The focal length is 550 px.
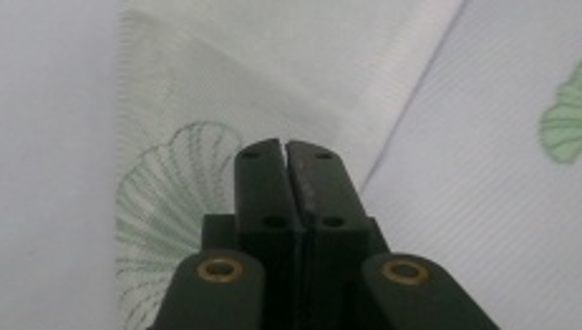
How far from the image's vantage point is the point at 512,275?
110mm

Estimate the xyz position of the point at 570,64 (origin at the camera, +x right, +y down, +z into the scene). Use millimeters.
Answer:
(65, -23, 134)

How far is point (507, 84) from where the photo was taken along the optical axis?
13.1cm

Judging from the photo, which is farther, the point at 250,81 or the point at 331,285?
the point at 250,81

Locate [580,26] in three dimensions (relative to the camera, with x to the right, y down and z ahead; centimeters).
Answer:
(6.9, -3.3, 13.9)

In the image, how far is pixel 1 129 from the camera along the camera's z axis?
0.123m

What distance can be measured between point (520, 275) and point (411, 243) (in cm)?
2.2

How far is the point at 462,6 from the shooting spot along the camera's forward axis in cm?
14.1

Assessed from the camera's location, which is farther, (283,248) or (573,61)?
(573,61)

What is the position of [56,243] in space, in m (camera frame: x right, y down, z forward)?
(-0.050, 0.017, 0.111)

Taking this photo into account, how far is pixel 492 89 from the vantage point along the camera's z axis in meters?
0.131

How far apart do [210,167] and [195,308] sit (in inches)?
1.83

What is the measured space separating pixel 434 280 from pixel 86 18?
0.109 metres

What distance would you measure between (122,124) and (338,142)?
0.162ft

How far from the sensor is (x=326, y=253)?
79 millimetres

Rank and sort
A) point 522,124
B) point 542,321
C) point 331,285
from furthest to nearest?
point 522,124 > point 542,321 > point 331,285

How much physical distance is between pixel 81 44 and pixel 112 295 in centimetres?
6.6

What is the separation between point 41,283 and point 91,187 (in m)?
0.023

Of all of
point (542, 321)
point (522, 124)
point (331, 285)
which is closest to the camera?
point (331, 285)

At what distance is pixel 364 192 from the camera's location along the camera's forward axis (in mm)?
118

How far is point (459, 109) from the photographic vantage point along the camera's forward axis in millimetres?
128

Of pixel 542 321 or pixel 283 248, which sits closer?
pixel 283 248

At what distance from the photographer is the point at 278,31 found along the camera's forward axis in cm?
13.7
